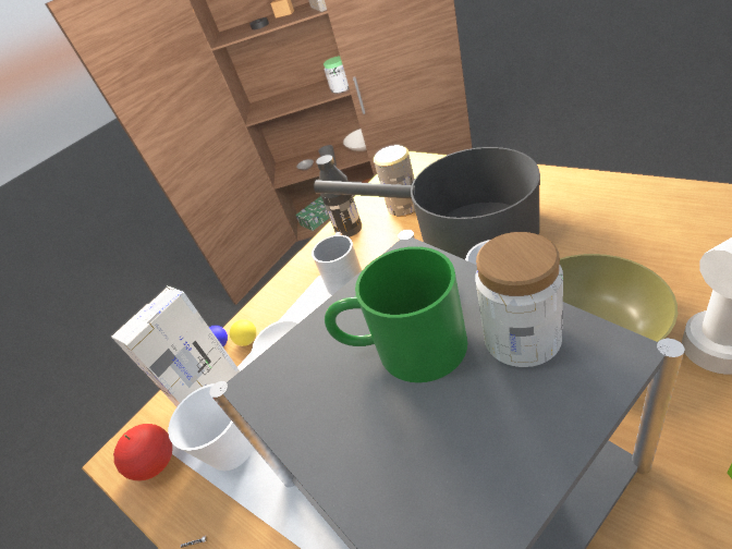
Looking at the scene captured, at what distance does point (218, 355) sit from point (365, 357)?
0.318 m

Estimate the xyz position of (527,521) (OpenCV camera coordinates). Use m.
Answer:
(0.104, 0.159, 0.310)

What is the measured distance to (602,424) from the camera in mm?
343

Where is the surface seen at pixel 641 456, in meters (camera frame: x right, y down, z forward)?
(0.271, 0.180, 0.474)

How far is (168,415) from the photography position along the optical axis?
0.715m

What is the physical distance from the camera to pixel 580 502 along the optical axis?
0.478m

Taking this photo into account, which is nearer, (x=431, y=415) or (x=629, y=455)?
(x=431, y=415)

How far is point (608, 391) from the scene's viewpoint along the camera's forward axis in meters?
0.360

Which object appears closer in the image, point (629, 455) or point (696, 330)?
point (629, 455)

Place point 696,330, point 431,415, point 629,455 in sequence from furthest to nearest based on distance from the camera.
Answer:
point 696,330 → point 629,455 → point 431,415

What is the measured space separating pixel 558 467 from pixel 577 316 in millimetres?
140

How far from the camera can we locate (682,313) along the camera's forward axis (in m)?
0.620

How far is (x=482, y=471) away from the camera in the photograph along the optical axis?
34.0cm

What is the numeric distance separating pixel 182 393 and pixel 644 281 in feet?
2.051

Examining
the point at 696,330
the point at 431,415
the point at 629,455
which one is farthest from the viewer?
the point at 696,330

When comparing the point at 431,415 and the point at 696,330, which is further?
the point at 696,330

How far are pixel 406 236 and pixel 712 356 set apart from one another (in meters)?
0.366

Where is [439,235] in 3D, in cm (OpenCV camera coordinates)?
(11.3, -6.0, 74.2)

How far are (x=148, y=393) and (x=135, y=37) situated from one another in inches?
47.42

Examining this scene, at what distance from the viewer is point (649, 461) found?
475 millimetres

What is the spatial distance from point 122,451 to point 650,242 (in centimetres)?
79.4

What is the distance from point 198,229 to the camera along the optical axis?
1777 millimetres

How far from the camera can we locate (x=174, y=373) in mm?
624
